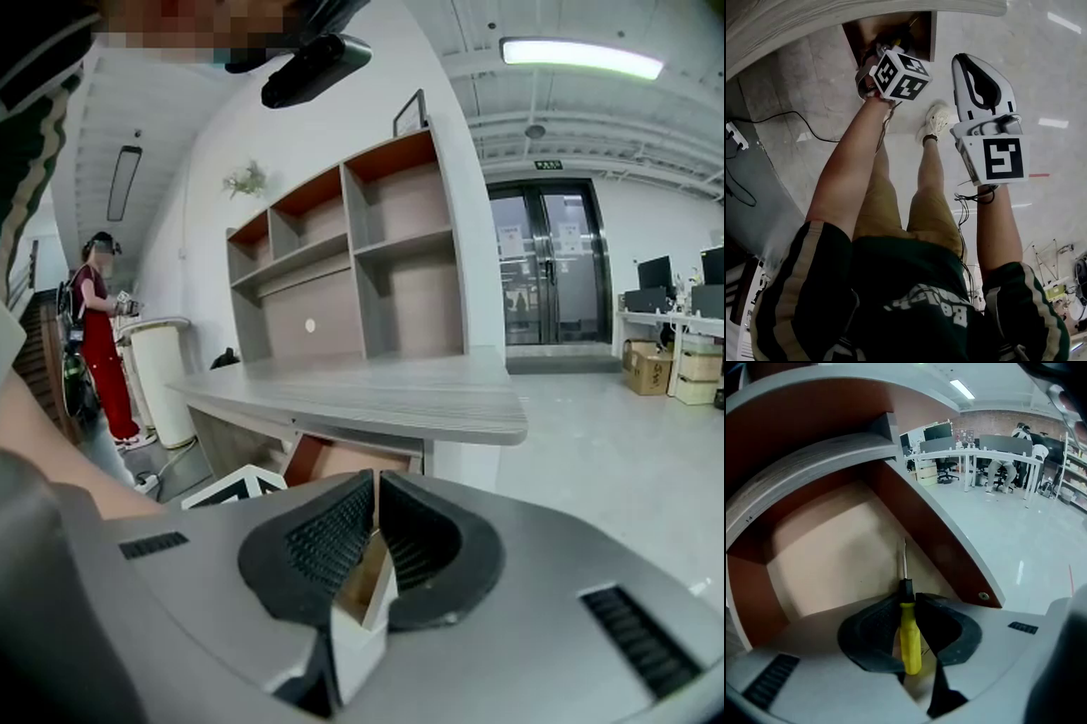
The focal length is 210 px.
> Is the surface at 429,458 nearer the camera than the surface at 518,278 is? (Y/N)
Y
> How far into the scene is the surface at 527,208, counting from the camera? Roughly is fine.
about 2.1 meters
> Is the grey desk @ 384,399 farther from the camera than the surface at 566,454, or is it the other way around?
the surface at 566,454
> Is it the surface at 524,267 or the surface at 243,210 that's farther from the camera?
the surface at 524,267
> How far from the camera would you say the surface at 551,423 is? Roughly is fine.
about 1.4 meters
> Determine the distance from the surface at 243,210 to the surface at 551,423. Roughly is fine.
about 2.6 meters
